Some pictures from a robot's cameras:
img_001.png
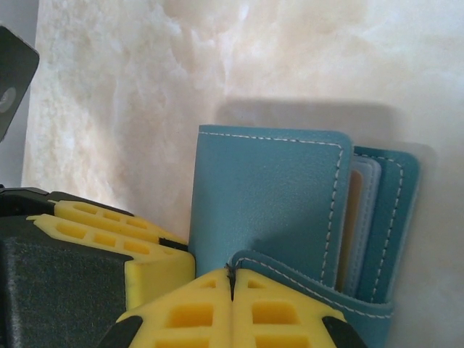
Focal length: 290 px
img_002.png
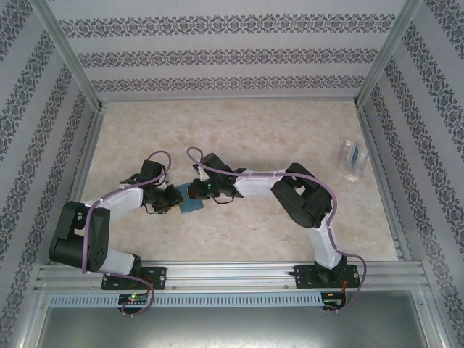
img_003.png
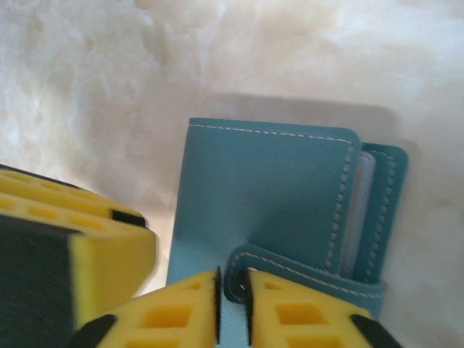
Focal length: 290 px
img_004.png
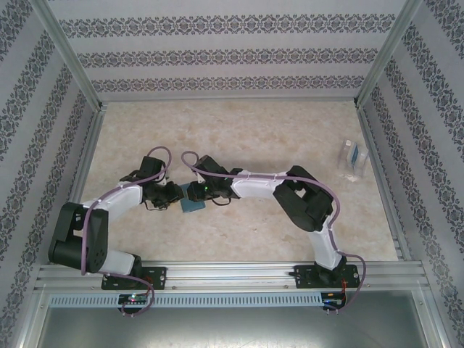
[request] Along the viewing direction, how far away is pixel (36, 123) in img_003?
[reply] Roughly 22.1 cm
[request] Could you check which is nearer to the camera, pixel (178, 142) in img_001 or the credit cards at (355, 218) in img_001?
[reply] The credit cards at (355, 218) in img_001
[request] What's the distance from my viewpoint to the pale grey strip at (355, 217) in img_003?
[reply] Roughly 8.3 cm
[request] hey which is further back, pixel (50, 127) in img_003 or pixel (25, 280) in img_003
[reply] Pixel (50, 127) in img_003
